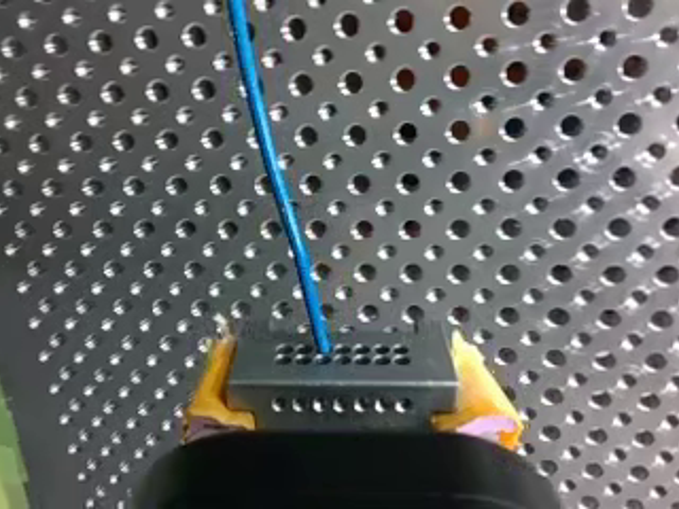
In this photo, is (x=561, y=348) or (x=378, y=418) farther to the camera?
(x=561, y=348)

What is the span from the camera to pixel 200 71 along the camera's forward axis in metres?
0.26

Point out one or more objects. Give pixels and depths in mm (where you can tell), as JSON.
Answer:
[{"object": "blue cable", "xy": [279, 181]}, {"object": "grey connector", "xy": [342, 370], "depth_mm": 112}]

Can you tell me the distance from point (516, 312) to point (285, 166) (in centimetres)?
11.8

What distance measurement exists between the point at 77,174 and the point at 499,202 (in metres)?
0.18

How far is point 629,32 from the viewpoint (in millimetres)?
226

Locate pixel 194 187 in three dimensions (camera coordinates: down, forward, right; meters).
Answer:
(-0.029, 0.278, -0.063)

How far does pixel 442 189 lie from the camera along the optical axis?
25.9cm

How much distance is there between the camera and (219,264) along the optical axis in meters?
0.29

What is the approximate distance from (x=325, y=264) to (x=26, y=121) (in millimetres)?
144

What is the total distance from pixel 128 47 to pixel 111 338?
0.14m

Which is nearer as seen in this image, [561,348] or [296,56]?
[296,56]

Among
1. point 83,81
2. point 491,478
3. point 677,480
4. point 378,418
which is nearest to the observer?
point 491,478

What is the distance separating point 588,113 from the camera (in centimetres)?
23.8

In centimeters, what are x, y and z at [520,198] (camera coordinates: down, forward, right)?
(-2.2, 25.5, 7.2)

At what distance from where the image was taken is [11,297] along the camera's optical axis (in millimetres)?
320

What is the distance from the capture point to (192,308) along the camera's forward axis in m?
0.30

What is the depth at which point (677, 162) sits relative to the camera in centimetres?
23.9
